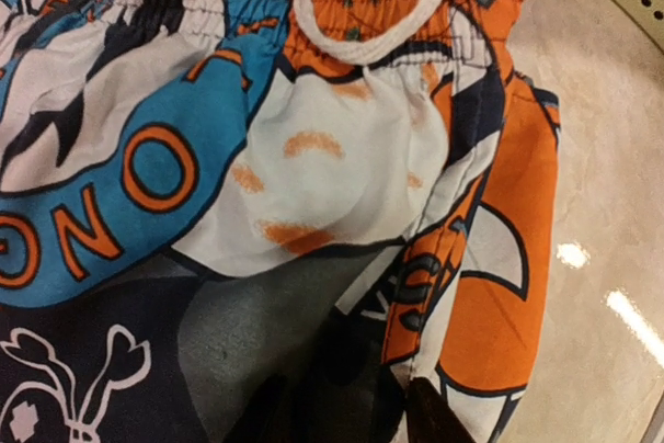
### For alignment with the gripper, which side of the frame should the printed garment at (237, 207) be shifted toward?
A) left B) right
B)

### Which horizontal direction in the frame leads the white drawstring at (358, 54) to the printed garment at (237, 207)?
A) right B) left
B)

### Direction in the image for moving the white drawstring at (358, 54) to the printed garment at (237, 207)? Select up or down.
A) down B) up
A)

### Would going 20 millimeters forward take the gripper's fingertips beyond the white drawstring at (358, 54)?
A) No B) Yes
A)

